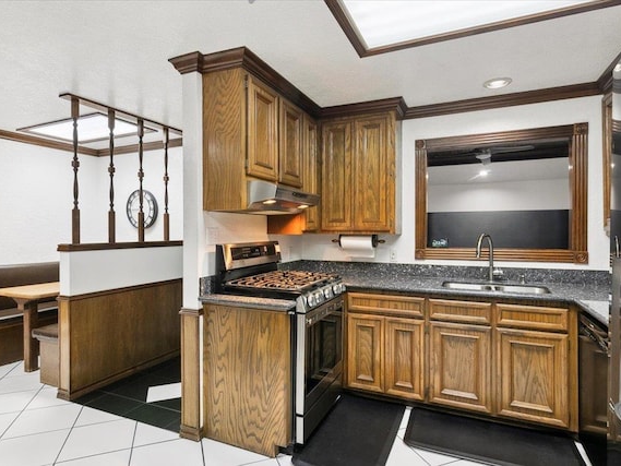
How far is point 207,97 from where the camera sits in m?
2.29

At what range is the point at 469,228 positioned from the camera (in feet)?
10.2

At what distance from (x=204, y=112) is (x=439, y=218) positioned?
2.16 meters

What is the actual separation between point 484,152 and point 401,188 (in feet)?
2.47

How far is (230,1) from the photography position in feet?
5.57

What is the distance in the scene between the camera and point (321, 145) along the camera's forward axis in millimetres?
3239

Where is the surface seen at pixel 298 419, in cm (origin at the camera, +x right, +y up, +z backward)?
(-7, -111, -212)

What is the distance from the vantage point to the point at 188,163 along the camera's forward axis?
2.31 meters

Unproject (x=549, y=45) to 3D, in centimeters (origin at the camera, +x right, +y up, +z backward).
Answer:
(139, 109, -207)

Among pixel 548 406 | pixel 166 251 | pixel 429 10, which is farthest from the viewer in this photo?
pixel 166 251

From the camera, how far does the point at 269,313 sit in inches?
83.9

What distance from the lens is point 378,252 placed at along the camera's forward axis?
3.32 metres

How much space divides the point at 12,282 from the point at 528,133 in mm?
5124

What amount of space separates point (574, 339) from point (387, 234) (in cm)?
152

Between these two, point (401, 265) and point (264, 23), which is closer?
point (264, 23)

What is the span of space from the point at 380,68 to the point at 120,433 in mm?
2947

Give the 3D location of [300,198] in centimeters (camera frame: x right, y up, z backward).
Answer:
(-7, 25, -254)

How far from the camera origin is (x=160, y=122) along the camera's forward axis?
363 centimetres

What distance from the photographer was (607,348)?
67.6 inches

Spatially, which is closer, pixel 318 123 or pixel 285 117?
pixel 285 117

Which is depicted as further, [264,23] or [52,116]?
[52,116]

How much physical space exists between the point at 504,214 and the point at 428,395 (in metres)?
1.61

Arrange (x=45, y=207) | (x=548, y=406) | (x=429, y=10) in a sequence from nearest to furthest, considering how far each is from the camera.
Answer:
(x=429, y=10) → (x=548, y=406) → (x=45, y=207)
